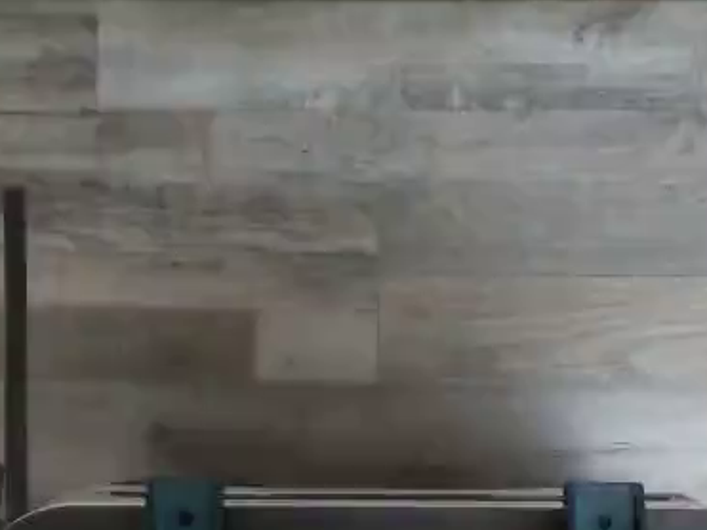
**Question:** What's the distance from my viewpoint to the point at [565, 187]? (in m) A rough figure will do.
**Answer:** Roughly 1.00 m from the viewpoint.

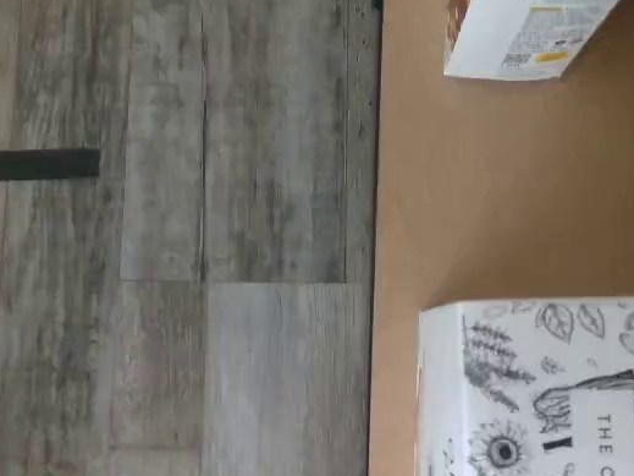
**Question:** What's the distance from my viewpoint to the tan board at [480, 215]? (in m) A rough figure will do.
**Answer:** Roughly 0.36 m from the viewpoint.

